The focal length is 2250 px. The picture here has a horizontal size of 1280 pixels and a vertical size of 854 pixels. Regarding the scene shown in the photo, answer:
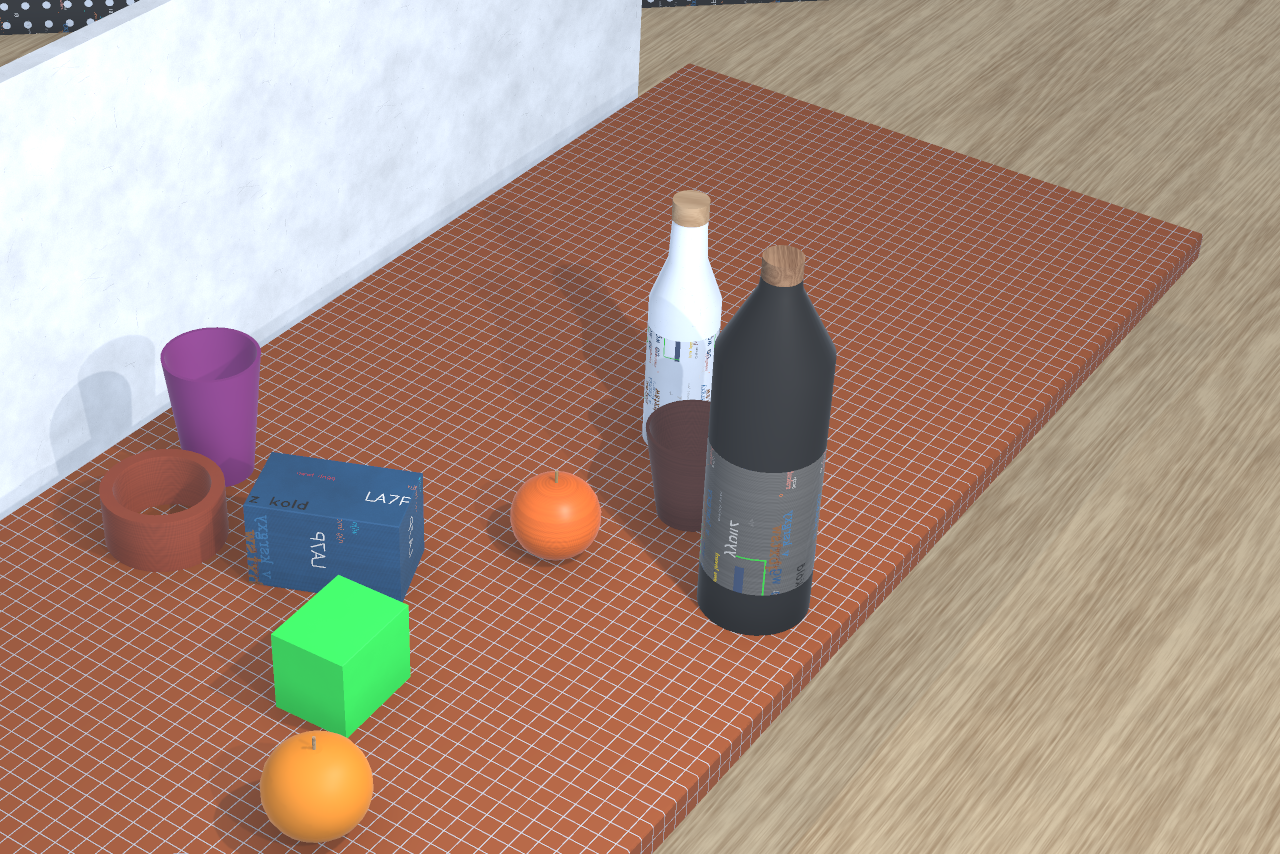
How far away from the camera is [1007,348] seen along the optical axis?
2.050 m

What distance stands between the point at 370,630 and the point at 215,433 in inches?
11.30

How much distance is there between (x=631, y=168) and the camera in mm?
2294

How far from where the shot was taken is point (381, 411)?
1931 millimetres

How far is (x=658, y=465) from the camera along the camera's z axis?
70.09 inches

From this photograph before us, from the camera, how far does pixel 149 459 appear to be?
5.854 ft

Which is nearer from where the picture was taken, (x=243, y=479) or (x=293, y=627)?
(x=293, y=627)

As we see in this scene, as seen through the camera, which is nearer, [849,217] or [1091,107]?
[849,217]

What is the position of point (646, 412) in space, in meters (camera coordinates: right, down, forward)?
(0.005, -0.012, 1.892)

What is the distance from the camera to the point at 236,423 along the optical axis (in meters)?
1.798

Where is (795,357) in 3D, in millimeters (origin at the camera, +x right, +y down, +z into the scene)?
(109, -49, 1576)

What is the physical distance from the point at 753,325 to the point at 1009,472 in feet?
4.712

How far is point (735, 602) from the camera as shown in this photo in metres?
1.697

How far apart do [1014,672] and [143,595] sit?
1.232 meters

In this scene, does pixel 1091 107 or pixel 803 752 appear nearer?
pixel 803 752

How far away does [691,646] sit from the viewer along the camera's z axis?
1699 mm

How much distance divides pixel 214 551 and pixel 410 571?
15.9 centimetres
